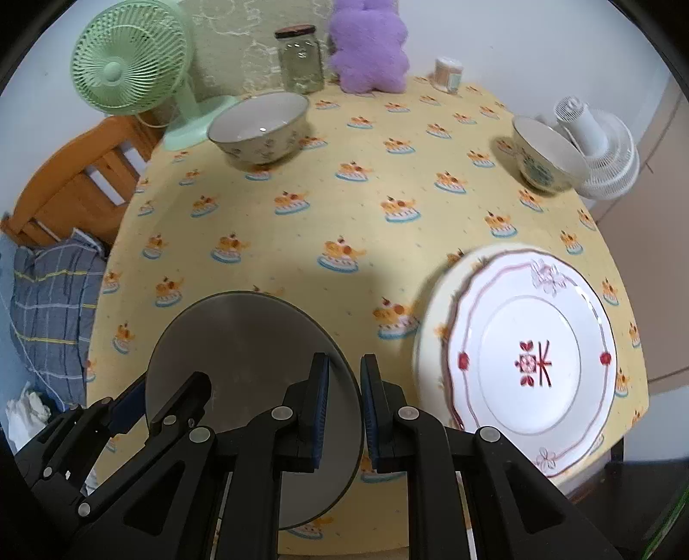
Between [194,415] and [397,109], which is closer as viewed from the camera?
[194,415]

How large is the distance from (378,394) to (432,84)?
22.83 inches

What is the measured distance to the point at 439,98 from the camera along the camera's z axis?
36.6 cm

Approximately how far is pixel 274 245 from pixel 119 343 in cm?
21.3

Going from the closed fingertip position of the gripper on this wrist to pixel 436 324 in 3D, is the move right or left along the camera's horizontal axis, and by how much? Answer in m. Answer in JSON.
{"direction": "right", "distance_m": 0.062}

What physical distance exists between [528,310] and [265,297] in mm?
200

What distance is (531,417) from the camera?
0.155m

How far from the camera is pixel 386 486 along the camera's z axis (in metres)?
0.162

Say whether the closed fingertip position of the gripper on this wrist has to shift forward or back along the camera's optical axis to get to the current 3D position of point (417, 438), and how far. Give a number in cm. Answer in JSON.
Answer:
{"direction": "back", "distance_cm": 6.4}

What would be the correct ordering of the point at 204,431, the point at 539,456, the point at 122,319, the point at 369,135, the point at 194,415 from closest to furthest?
the point at 204,431 < the point at 194,415 < the point at 539,456 < the point at 122,319 < the point at 369,135

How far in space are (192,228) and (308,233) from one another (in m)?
0.145

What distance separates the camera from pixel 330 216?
0.261 m

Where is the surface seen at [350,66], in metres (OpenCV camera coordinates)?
(0.014, -0.388, 0.326)

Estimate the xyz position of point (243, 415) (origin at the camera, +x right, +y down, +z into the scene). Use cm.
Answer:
(-5.9, 7.1, 14.0)

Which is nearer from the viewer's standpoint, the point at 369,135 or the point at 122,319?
the point at 122,319

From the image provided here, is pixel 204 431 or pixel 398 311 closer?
pixel 204 431

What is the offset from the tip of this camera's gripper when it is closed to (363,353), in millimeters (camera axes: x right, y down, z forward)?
(16, 9, 77)

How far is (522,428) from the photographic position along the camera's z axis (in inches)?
6.02

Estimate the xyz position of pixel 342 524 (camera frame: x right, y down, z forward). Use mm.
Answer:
(0, 179, 150)

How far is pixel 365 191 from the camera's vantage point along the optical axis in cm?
27.2

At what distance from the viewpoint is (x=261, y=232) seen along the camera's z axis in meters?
0.258

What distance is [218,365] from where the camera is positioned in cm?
13.9

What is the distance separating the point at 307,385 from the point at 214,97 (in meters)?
0.593

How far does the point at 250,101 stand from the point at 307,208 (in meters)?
0.191

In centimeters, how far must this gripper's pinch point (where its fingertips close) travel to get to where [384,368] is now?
8.0

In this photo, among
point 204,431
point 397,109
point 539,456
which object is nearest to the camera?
point 204,431

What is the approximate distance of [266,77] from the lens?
398mm
